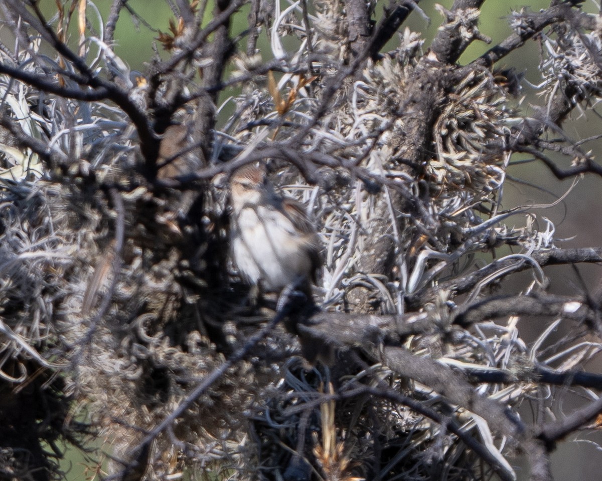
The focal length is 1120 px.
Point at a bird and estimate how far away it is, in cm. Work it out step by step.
Location: (271, 235)
Edge pixels: (241, 168), (309, 298)
Apparent size = √((309 - 241)² + (298 - 168)²) = 147 px
Real size ≈ 9.5 cm
Depth = focal length × real size / apparent size = 1120 × 9.5 / 147 = 72.4 cm
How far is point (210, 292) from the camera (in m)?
0.632
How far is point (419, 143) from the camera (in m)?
0.772
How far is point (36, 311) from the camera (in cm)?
65.8
